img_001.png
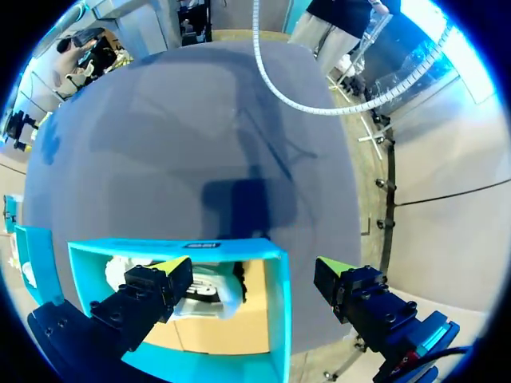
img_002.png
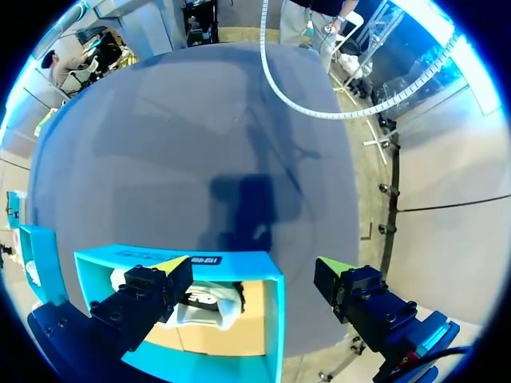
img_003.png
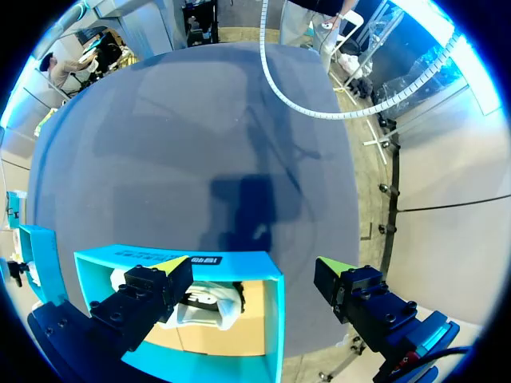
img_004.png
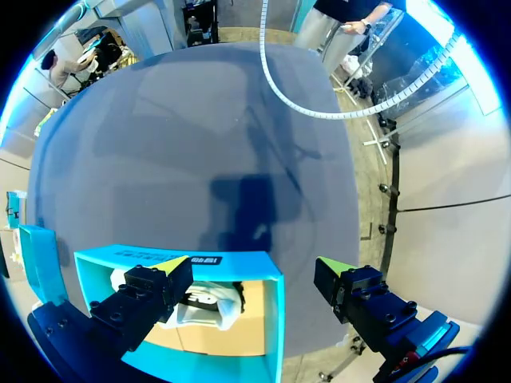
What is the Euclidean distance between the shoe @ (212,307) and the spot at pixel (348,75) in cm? 228.2 cm
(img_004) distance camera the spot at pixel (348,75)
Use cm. 138.0 cm
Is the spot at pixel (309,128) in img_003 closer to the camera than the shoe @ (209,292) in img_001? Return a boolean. false
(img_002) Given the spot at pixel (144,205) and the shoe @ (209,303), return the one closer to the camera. the shoe @ (209,303)
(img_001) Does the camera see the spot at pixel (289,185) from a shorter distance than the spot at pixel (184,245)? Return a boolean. false
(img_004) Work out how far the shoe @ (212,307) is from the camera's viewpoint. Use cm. 25.2 cm
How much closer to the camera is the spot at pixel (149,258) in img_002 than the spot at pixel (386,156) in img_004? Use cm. 104.4 cm
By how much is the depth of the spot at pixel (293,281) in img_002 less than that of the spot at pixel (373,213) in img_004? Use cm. 85.5 cm
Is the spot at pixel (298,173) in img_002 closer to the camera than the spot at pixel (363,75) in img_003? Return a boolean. true
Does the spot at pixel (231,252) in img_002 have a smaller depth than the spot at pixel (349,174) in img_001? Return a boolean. true
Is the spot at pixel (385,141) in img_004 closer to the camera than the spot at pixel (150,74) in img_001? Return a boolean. false
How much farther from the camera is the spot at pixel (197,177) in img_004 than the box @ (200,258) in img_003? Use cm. 8.1 cm
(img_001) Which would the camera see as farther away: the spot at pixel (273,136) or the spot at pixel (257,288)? the spot at pixel (273,136)
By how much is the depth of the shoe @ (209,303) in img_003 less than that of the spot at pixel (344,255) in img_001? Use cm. 7.6 cm
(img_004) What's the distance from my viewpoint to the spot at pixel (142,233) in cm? 31.0 cm
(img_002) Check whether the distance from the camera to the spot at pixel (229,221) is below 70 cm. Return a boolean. true
